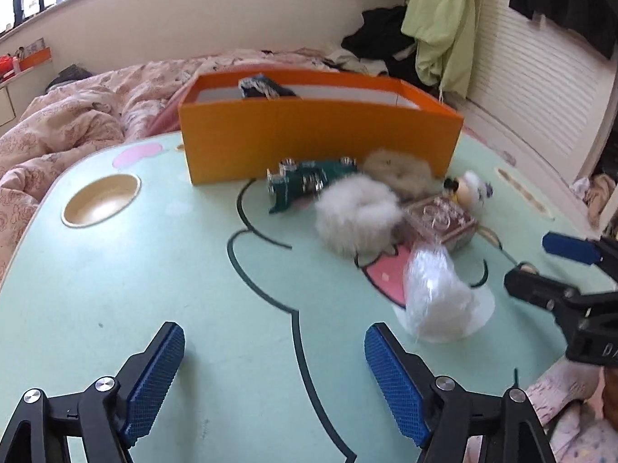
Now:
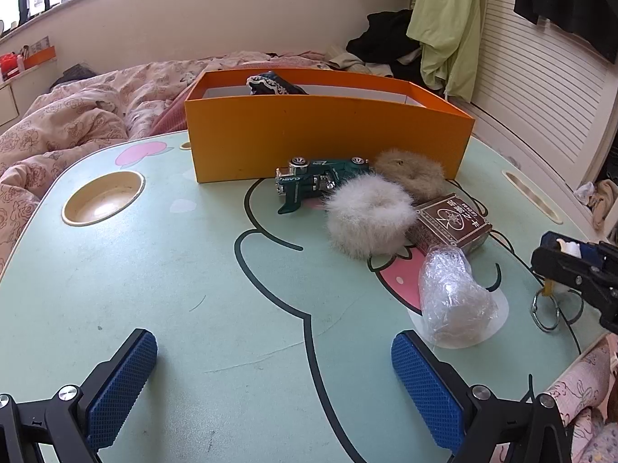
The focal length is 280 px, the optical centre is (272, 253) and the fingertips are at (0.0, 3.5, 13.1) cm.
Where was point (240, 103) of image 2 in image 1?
[231, 107]
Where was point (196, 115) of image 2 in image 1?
[190, 120]
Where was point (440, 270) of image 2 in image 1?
[423, 267]
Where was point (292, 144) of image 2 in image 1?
[283, 145]
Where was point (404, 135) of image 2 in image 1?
[393, 135]
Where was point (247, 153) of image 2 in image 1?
[239, 155]
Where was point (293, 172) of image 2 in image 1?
[283, 173]
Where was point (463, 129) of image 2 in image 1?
[452, 128]
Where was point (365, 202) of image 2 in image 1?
[351, 202]
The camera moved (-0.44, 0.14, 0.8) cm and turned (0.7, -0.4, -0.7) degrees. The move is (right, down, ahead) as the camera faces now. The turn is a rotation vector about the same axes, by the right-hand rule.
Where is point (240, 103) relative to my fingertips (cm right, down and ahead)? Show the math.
Match in image 1: (231, 107)
Lens distortion: too large to triangulate
Depth by eye ≈ 16.3 cm
Right of the camera ≈ -2.1 cm
Down from the camera ≈ -9.8 cm
Offset = (right, down, depth) - fingertips = (-2.1, -9.8, 16.3) - (0.0, 3.5, 13.1) = (-2.1, -13.3, 3.2) cm
Between the fingers? no
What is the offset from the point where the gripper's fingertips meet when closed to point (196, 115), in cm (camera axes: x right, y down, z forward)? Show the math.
Match in image 1: (190, 120)
Lens distortion: too large to triangulate
Depth by eye ≈ 16.6 cm
Right of the camera ≈ -5.1 cm
Down from the camera ≈ -9.2 cm
Offset = (right, down, depth) - fingertips = (-5.1, -9.2, 16.6) - (0.0, 3.5, 13.1) = (-5.1, -12.7, 3.5) cm
Between the fingers? no
